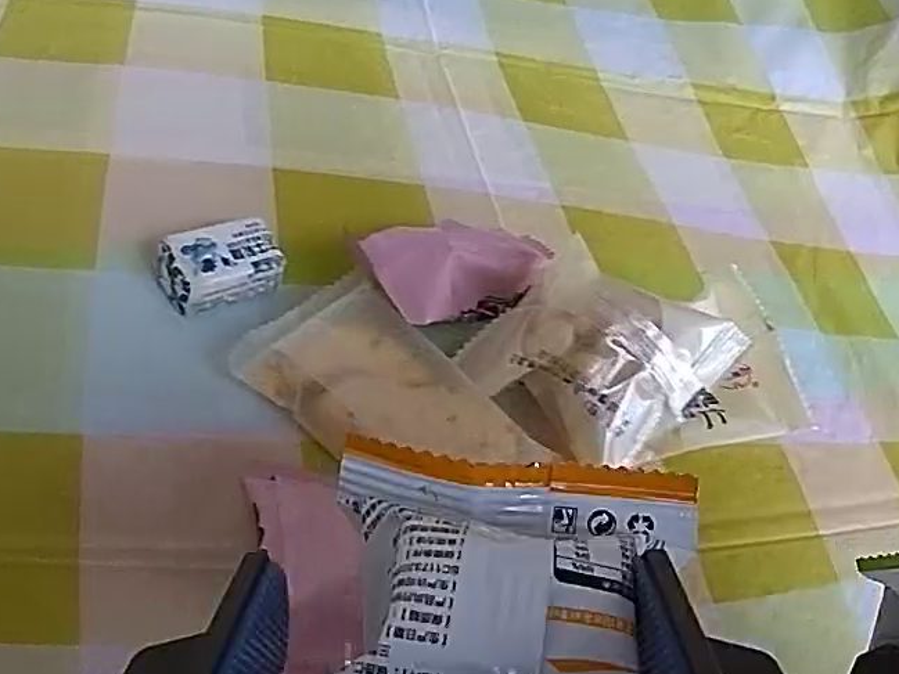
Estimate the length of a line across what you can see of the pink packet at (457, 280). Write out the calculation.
Physical size ≈ 2.9 cm
Opposite edges: (451, 221), (462, 316)
Size in the image = √((462 − 451)² + (316 − 221)²) = 96 px
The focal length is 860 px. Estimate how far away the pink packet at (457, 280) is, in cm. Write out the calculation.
Depth = focal length × physical size / size in the image = 860 × 2.9 / 96 = 26.0 cm
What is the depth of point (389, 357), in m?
0.228
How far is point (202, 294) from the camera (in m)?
0.229
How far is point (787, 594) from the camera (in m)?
0.246
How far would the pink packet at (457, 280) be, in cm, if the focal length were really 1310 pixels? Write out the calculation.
Depth = focal length × physical size / size in the image = 1310 × 2.9 / 96 = 39.6 cm
